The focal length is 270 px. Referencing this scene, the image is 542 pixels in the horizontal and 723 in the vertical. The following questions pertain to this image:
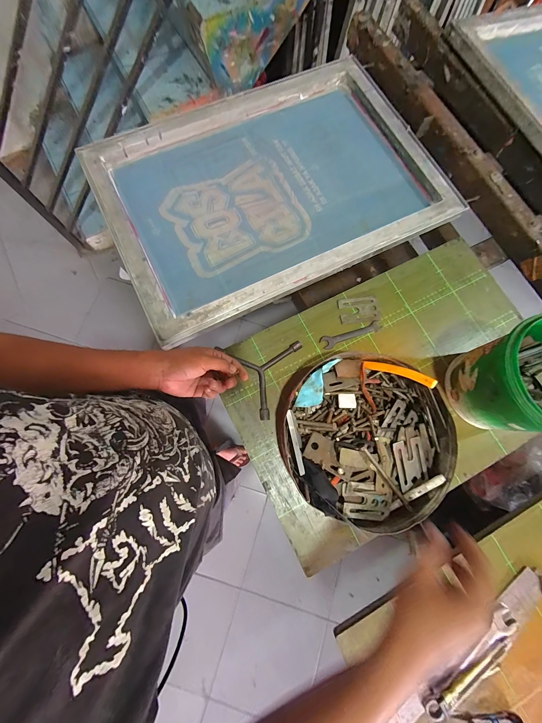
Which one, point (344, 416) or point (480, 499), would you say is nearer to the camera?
point (344, 416)

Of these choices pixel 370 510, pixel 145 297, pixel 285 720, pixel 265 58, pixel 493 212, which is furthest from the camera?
pixel 265 58

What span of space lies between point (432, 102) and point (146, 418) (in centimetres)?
85.4

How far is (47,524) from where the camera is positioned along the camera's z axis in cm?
19.5

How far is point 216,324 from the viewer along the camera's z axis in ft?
1.636

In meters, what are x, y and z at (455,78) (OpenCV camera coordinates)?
(0.436, -0.669, 0.650)

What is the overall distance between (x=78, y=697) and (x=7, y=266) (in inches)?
77.53

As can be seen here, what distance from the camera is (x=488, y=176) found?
563mm

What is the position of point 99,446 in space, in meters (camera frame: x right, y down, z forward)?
(-0.168, 0.084, 0.268)

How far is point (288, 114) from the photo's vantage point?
0.614 meters

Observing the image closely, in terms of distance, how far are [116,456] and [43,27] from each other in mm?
2000

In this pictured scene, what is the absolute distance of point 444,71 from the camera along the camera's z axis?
65.9 centimetres

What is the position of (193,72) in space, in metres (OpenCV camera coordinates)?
(-0.316, -1.182, 1.120)

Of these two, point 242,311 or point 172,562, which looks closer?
point 172,562

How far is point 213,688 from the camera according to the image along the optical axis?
1.119m

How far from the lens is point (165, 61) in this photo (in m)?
1.108

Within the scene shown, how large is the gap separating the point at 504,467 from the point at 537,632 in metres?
0.579

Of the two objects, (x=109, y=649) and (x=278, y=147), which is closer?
(x=109, y=649)

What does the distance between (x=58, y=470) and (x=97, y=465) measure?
0.107 ft

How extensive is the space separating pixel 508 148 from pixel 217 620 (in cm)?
188.2

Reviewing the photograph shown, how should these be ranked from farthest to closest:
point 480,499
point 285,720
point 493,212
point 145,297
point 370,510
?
point 480,499 → point 493,212 → point 145,297 → point 370,510 → point 285,720

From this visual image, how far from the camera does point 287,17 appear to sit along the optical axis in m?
1.001

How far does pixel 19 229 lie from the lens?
4.640 ft
